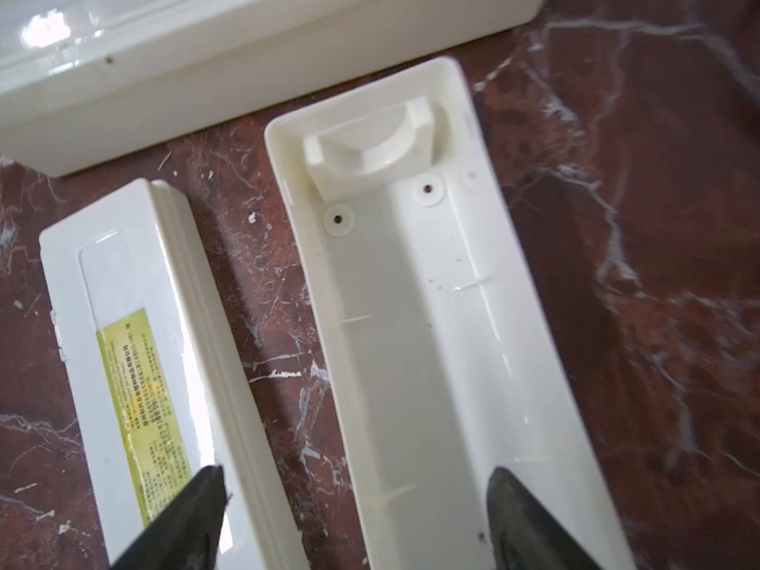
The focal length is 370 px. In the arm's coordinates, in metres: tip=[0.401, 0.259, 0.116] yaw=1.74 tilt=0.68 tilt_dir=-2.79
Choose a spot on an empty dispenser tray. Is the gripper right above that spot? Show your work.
Empty dispenser tray: at (436, 339)
Where the gripper would land: (381, 416)
Error right in the picture ≈ 0.030 m
Error up in the picture ≈ 0.039 m
Picture right, in the arm's axes = (cos(yaw), sin(yaw)) = (cos(1.74), sin(1.74)) = (-0.168, 0.986)
Picture up, in the arm's axes = (-sin(yaw), cos(yaw)) = (-0.986, -0.168)
Move = error right · picture right + error up · picture up = 0.030 · (-0.168, 0.986) + 0.039 · (-0.986, -0.168) = (-0.043, 0.023) m
Target = tip + move = (0.401, 0.259) + (-0.043, 0.023) = (0.358, 0.282) m
Distance to move = √((-0.043)² + 0.023²) = 0.049 m
Lined up (within 0.02 m)? 0.049 ≥ 0.02, so no
